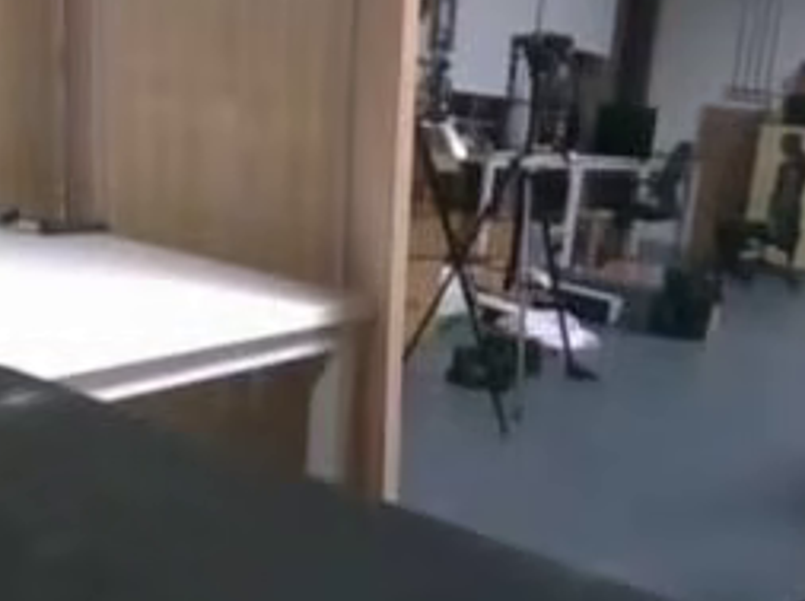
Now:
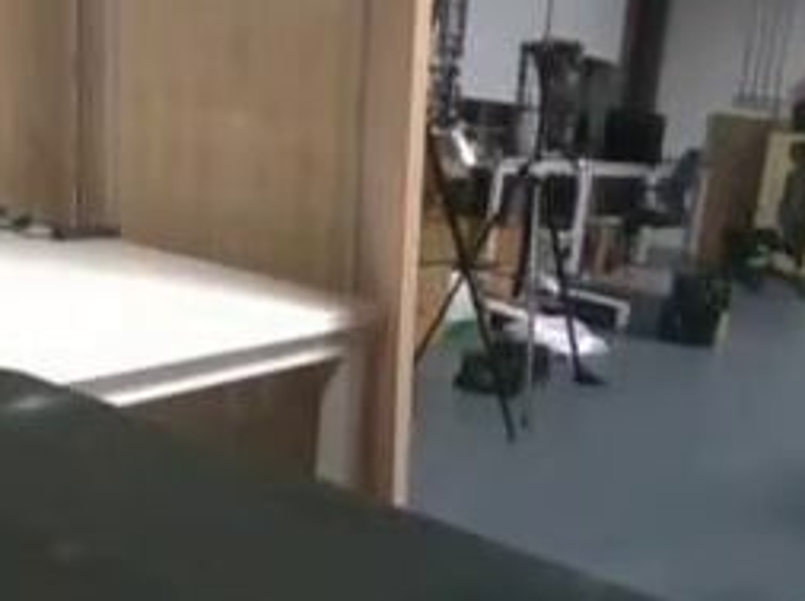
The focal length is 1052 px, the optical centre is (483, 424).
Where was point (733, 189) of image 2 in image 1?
[724, 182]
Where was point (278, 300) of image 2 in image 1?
[268, 295]
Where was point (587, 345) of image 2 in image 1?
[578, 339]
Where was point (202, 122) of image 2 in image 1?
[190, 116]
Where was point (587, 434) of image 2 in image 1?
[579, 427]
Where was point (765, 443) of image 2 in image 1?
[756, 436]
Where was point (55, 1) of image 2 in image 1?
out of view
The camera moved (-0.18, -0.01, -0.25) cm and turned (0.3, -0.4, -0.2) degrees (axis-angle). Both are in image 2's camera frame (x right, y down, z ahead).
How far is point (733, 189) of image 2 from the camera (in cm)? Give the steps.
Match in image 1: (724, 182)
Lens distortion: small
With the camera's turn undone = (724, 182) rotated by (-0.3, 0.4, 0.2) degrees = (732, 188)
Shift in x = 732 - 733 = -1 px, too small to triangulate
Depth by eye ≈ 679.0 cm
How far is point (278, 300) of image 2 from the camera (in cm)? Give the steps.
Match in image 1: (268, 295)
Lens distortion: small
With the camera's turn undone = (268, 295) rotated by (-0.3, 0.4, 0.2) degrees = (276, 300)
Shift in x = 276 - 278 = -2 px, too small to triangulate
Depth by eye ≈ 138.6 cm
